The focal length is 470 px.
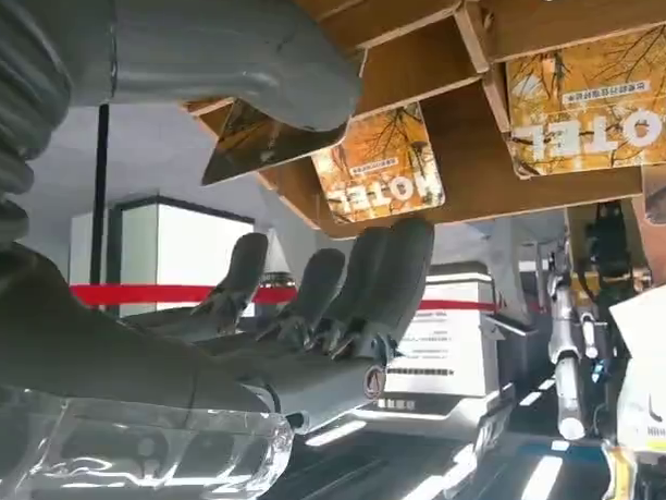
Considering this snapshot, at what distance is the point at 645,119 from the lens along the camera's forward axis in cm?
13.5

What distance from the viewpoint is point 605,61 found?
13.5 centimetres

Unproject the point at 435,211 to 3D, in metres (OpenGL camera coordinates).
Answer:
(0.043, 0.016, -0.195)

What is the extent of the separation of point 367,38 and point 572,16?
57mm

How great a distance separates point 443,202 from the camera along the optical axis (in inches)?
7.60

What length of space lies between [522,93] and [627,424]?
1.854 metres

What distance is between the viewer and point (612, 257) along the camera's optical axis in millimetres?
1832

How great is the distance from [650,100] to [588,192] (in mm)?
38

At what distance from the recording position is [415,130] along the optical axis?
183 mm

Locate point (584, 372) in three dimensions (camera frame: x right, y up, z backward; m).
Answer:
(0.992, -0.480, -1.801)

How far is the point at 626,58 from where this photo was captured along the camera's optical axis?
0.133 metres

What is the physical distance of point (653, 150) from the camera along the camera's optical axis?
0.445 ft

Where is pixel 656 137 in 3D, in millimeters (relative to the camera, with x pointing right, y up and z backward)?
(95, 33, -135)

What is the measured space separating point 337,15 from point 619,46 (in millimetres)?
82

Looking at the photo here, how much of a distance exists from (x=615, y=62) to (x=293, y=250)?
1250 mm

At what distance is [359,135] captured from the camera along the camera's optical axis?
0.194 m

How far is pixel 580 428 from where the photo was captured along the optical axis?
173.7cm
